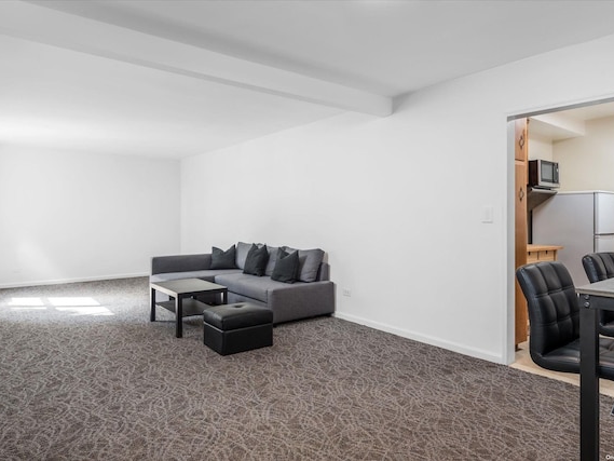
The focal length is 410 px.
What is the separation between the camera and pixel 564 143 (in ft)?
20.3

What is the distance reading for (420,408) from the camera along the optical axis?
2.74m

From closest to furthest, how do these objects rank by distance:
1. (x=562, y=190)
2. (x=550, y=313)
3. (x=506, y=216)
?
(x=550, y=313)
(x=506, y=216)
(x=562, y=190)

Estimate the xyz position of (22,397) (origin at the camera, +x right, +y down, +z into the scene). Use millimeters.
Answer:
(-1989, 1167, 2836)

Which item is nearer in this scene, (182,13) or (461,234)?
(182,13)

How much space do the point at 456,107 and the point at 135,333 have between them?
4043 millimetres

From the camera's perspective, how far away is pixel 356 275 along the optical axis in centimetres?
500

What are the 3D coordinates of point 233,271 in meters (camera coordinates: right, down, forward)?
(-1.12, 0.63, 6.28)

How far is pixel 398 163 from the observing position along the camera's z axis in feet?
14.7

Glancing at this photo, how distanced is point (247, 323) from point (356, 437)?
5.74 feet

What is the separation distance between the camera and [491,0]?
2527mm

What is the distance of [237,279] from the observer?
550cm

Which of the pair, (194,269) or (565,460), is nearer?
(565,460)

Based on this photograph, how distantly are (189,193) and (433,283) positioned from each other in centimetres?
624

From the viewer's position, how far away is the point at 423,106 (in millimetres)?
4240

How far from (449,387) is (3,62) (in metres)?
4.50

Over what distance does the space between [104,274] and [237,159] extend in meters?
3.72

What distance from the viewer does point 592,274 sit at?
2.61 metres

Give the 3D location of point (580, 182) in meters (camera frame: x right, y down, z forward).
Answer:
(3.94, -0.69, 6.03)

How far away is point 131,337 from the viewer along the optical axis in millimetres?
4296

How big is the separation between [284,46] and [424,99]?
1.72 m

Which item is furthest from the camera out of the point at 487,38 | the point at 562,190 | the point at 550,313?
the point at 562,190

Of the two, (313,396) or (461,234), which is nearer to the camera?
(313,396)
